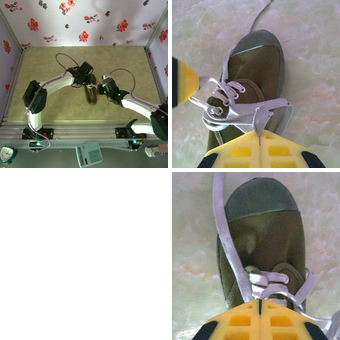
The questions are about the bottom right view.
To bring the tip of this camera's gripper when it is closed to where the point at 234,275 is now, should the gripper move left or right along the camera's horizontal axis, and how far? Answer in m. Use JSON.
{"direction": "left", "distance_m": 0.024}

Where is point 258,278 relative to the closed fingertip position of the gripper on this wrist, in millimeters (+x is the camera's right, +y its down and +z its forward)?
(-1, -9, 33)

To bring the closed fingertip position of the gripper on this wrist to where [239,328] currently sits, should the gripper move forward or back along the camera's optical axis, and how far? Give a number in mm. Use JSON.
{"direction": "back", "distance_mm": 36}

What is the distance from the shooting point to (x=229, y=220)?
14.2 centimetres

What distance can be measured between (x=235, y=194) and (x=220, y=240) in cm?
5.0

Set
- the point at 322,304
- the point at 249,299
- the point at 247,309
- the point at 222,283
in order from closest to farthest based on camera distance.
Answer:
the point at 247,309
the point at 249,299
the point at 222,283
the point at 322,304

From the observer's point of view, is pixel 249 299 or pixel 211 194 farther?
pixel 211 194

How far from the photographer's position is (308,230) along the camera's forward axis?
20.6 centimetres

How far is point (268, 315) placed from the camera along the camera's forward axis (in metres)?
0.070

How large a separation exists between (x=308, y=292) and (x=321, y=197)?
0.492ft

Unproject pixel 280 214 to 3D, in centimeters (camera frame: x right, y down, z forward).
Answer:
(2.6, -4.4, 14.7)

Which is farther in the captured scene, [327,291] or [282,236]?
[327,291]

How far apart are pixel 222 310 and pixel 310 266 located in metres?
0.142

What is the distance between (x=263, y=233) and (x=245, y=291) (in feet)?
0.201

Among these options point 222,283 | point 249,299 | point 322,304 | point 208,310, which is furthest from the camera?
point 322,304

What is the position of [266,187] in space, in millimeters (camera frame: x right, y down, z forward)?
(11, -74, 146)

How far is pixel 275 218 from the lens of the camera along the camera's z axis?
5.71 inches

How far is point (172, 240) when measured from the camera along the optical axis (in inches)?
6.32

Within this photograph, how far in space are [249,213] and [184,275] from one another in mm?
106

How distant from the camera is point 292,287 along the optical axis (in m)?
0.138

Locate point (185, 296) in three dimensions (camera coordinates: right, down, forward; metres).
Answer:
(-0.086, 0.049, 0.168)

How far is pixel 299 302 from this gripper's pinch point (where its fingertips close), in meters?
0.057

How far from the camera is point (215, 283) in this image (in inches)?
6.94

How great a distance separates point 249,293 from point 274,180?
0.405 feet

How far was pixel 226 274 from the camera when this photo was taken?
144 millimetres

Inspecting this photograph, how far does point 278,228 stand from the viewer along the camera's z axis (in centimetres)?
14.3
